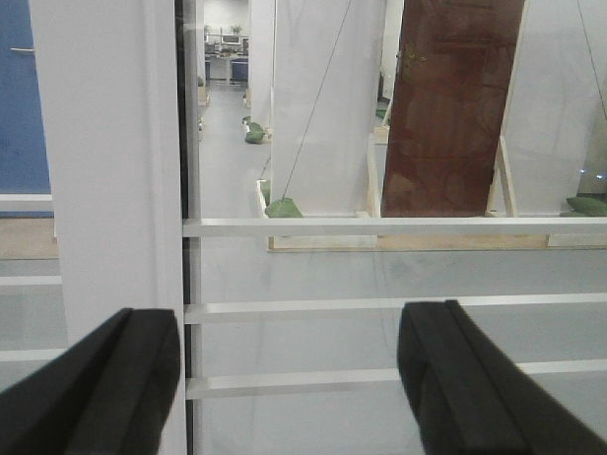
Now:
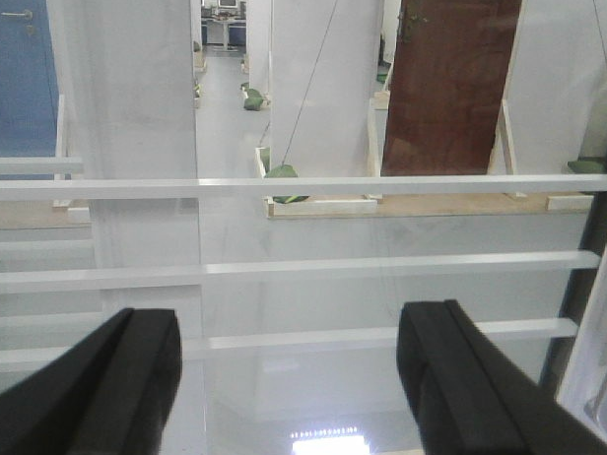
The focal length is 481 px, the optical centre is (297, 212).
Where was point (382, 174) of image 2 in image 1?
[382, 209]
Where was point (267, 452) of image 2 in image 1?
out of view
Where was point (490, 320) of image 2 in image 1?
hidden
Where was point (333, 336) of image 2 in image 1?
[335, 375]
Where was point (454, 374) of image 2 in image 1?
on the gripper
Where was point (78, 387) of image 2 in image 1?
on the gripper
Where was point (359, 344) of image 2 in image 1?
[361, 383]
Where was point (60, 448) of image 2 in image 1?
on the gripper
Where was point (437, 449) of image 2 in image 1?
on the gripper
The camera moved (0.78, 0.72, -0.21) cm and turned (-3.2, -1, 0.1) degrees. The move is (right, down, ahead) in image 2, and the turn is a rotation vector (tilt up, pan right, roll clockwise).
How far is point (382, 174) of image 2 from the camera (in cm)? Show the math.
Match in image 1: (382, 209)
Lens distortion: small
With the camera's turn undone = (382, 209) rotated by (3.2, 1, -0.1) degrees = (391, 182)
Parallax in x = 391 - 382 = 9 px, too small to triangulate
Depth by eye ≈ 42.4 cm
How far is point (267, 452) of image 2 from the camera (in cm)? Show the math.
Match in image 1: out of view, so can't triangulate
Depth by eye ≈ 43.5 cm
